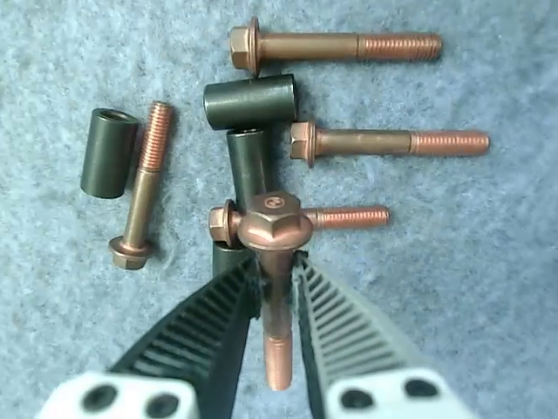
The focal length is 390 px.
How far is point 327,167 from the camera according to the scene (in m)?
0.167

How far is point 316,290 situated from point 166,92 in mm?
106

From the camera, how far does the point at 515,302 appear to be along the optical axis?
177 millimetres

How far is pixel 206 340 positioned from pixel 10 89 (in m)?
0.151

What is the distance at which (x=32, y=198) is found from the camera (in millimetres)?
187

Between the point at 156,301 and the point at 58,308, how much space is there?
0.179ft

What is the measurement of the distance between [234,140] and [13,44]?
0.339 ft

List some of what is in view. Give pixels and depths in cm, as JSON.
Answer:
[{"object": "held bolt", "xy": [275, 223], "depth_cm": 10.9}]

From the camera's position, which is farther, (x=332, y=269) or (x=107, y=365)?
(x=107, y=365)

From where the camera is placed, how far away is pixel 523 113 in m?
0.151

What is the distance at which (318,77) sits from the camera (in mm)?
155

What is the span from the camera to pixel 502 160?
15.8cm

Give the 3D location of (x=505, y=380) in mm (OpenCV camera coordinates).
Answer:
(110, 83, 190)

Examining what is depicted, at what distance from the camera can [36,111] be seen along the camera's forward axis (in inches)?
6.79

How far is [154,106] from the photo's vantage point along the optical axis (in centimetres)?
16.0

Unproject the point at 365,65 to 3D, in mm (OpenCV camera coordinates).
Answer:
(33, -55, 152)

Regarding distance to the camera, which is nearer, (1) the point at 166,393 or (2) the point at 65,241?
(1) the point at 166,393

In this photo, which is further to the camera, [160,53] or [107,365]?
[107,365]
